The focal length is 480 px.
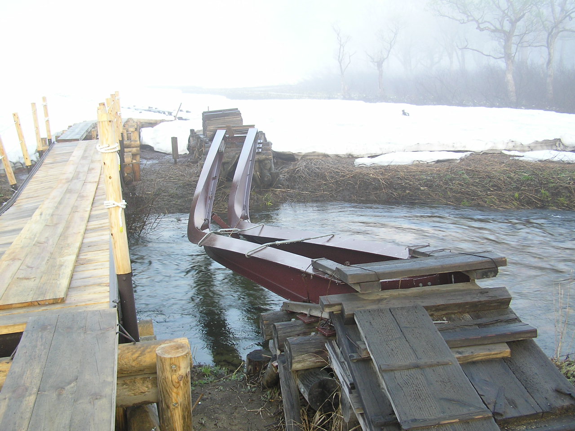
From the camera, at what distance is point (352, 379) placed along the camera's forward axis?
234 centimetres

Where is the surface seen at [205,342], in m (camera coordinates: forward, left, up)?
(4.62, 0.78, -1.22)

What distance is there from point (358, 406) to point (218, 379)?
1944mm

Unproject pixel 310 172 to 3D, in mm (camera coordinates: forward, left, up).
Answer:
(11125, -524, 1001)

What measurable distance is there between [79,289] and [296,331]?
1.41 meters

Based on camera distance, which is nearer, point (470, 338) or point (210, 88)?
point (470, 338)

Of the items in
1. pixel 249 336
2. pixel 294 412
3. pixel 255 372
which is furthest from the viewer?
pixel 249 336

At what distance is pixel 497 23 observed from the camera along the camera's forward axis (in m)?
42.2

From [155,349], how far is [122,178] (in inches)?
278

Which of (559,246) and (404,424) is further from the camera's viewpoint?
(559,246)

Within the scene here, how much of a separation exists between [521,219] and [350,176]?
367cm

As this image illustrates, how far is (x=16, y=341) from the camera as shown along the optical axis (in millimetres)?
2434

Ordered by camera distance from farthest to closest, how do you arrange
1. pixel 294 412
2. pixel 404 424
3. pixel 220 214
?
pixel 220 214, pixel 294 412, pixel 404 424

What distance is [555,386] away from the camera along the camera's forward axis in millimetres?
2254

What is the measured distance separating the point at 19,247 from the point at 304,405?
7.52 feet

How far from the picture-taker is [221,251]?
467cm

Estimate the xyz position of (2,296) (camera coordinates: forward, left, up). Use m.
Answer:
(2.66, 1.58, -0.45)

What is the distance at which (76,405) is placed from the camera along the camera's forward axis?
1.75 metres

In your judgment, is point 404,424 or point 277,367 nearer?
point 404,424

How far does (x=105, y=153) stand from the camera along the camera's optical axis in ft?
9.85

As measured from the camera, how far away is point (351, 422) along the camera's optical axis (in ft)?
8.30

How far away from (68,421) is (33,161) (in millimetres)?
11716

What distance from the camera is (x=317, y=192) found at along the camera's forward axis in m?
10.5
